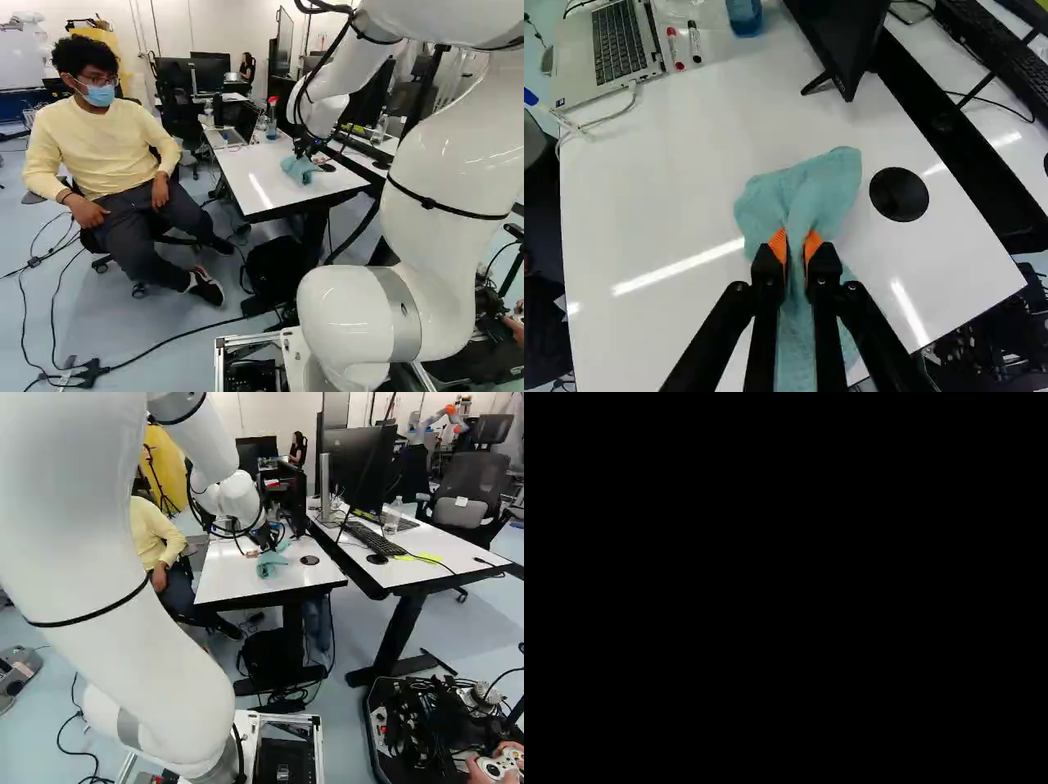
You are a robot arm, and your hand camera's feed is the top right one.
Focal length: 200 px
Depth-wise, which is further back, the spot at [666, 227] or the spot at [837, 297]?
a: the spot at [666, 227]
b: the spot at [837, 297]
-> a
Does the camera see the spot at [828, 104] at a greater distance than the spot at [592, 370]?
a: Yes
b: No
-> a
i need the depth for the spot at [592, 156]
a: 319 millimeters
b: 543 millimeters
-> a
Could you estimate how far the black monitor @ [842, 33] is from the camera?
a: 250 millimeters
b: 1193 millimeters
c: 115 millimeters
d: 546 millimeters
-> a
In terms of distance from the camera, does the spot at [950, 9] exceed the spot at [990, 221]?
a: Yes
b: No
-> a
